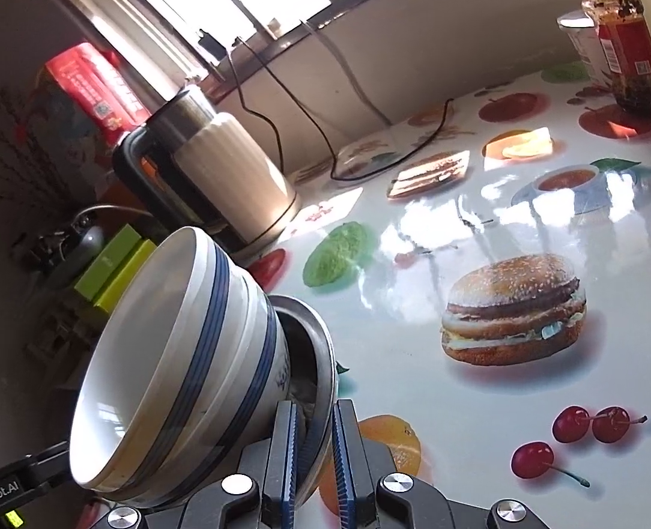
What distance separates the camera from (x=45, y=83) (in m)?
0.51

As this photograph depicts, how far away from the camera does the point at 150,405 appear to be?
8.1cm

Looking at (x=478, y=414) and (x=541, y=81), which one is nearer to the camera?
(x=478, y=414)

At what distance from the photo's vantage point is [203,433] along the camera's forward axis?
0.09m

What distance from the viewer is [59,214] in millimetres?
827

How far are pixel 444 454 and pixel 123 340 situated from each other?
0.17 metres

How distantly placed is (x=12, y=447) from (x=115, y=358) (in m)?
1.03

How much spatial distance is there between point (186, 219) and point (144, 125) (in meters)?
0.14

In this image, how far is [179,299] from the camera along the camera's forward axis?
165mm

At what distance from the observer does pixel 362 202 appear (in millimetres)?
421

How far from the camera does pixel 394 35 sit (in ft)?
1.64

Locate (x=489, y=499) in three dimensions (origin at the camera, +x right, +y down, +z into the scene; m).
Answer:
(0.077, 0.104, 0.131)

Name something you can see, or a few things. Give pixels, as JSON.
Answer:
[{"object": "red-lidded jar", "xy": [629, 45]}]

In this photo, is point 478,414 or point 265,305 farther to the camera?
point 478,414

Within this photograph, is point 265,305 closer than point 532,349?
Yes

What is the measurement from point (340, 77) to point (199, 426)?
61.3 centimetres

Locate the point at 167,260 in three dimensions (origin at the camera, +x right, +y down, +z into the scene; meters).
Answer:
(-0.073, -0.003, 0.161)

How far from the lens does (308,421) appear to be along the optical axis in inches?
4.74
